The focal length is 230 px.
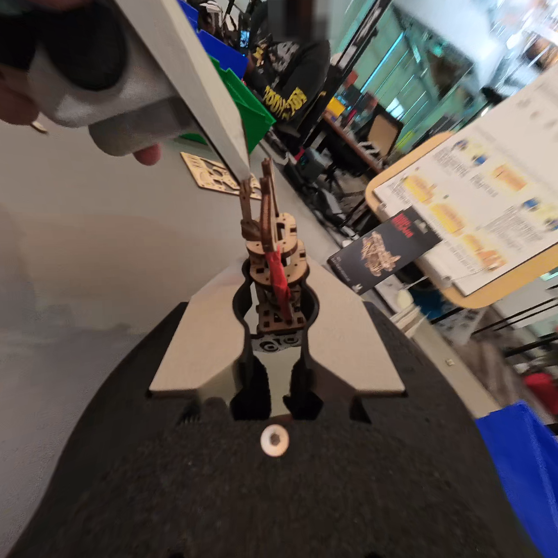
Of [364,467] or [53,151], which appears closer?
[364,467]

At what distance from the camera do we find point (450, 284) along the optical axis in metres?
0.444

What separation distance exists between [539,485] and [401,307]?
0.353 meters

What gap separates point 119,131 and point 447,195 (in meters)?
0.573

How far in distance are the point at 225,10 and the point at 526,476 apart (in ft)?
20.566

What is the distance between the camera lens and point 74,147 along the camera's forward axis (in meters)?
0.281

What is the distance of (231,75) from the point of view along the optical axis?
1.879 ft

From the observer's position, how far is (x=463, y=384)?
52.2 cm

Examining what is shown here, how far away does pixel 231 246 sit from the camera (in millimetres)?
342

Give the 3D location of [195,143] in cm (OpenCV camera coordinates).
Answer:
(-16.5, -26.6, 46.1)

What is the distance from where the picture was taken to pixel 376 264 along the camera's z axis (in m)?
0.448

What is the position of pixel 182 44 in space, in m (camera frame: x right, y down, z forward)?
(-0.030, -0.074, 0.074)

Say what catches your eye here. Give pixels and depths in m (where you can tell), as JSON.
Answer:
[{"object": "thin dark wooden strip", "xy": [246, 199], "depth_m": 0.098}, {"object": "dark card", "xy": [383, 247], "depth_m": 0.454}, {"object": "green bin", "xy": [241, 102]}, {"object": "punched wooden sheet", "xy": [208, 172], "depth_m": 0.421}]

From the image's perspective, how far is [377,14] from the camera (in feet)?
2.596

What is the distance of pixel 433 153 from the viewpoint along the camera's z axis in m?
0.506

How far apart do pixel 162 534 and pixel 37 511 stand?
26mm

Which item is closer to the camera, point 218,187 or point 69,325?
point 69,325

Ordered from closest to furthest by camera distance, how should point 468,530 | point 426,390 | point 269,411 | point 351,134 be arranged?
point 468,530, point 426,390, point 269,411, point 351,134
